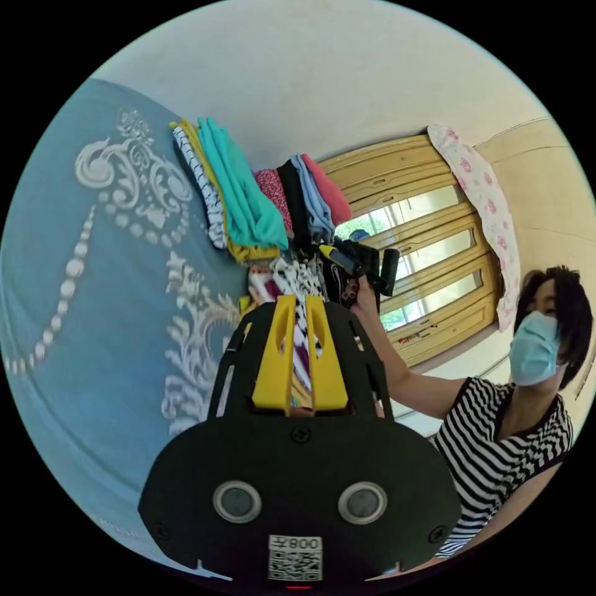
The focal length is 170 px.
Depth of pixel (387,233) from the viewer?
127.5 centimeters.
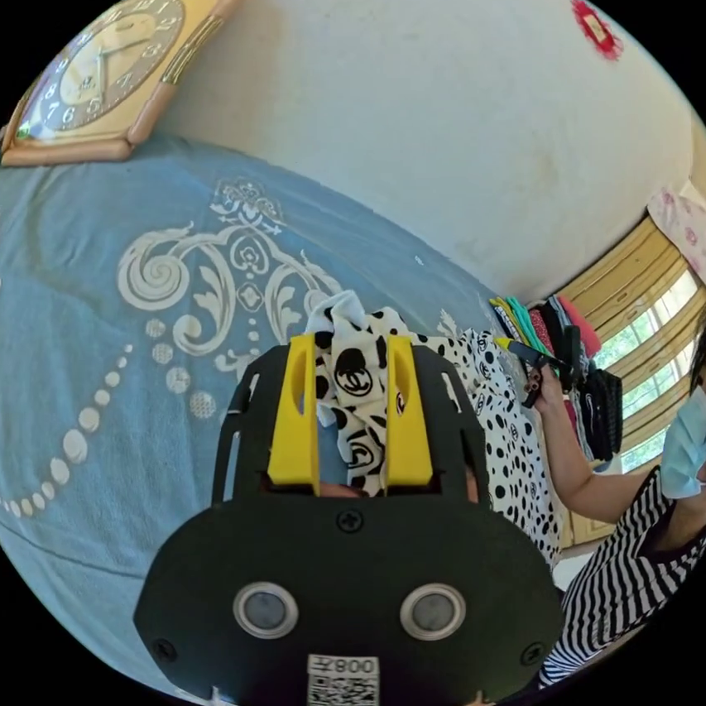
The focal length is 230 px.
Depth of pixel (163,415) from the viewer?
13.4 centimeters.
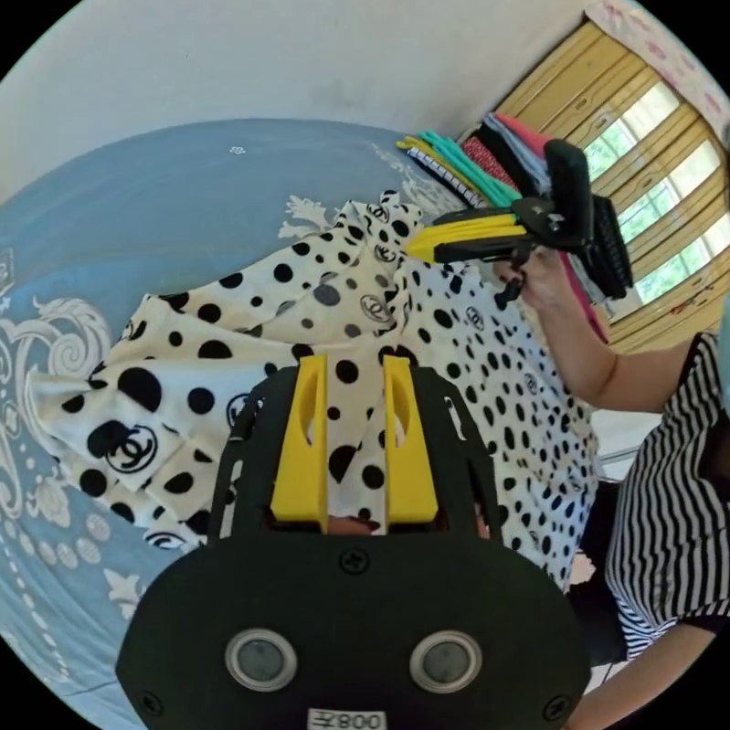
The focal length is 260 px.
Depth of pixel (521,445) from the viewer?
35.6 centimeters.
